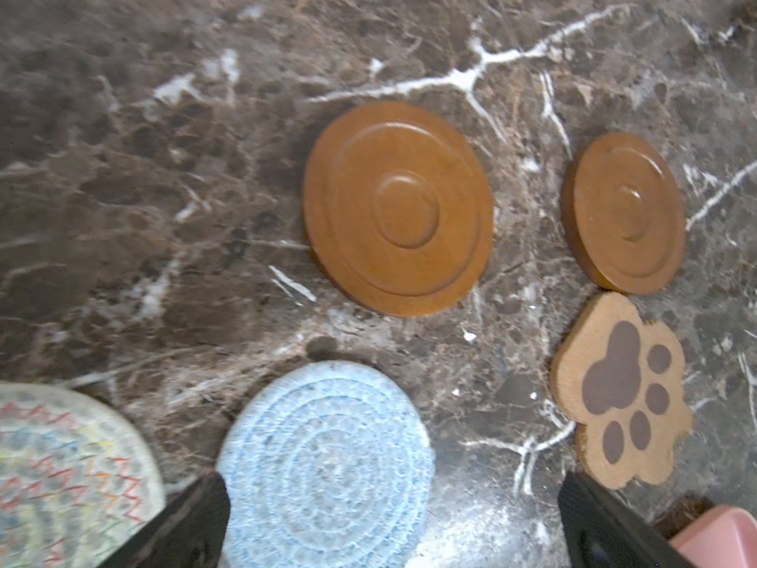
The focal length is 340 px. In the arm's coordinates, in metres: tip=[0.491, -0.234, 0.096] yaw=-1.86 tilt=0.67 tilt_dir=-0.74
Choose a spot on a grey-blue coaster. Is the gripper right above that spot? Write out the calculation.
Grey-blue coaster: at (328, 477)
Spot straight below the gripper: (342, 434)
Offset right in the picture: about -0.006 m
Offset up in the picture: about -0.018 m
Picture right, in the arm's axes = (cos(yaw), sin(yaw)) = (cos(-1.86), sin(-1.86)) = (-0.285, -0.958)
Picture up, in the arm's axes = (-sin(yaw), cos(yaw)) = (0.958, -0.285)
Move = offset right * picture right + offset up * picture up = -0.006 * (-0.285, -0.958) + (-0.018) * (0.958, -0.285) = (-0.016, 0.011) m
Target = tip + move = (0.491, -0.234) + (-0.016, 0.011) = (0.475, -0.223) m
Distance to move = sqrt((-0.016)^2 + 0.011^2) = 0.019 m
Lined up (within 0.02 m)? 0.019 < 0.02, so yes
